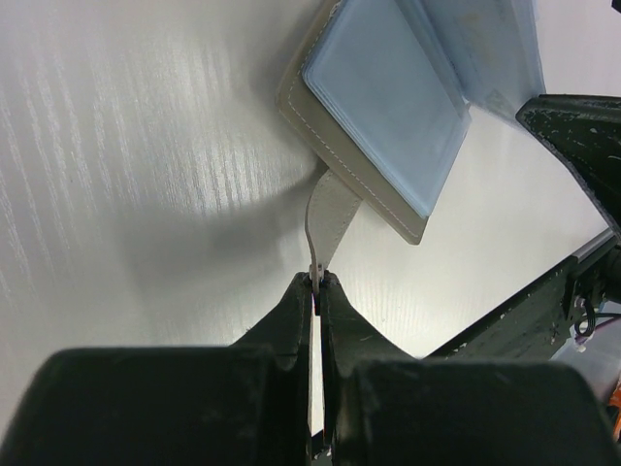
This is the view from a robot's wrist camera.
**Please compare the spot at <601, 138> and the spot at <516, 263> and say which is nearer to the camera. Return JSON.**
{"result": "spot at <601, 138>"}

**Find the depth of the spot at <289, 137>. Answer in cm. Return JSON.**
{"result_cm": 14.4}

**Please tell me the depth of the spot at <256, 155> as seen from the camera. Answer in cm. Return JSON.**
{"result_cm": 13.9}

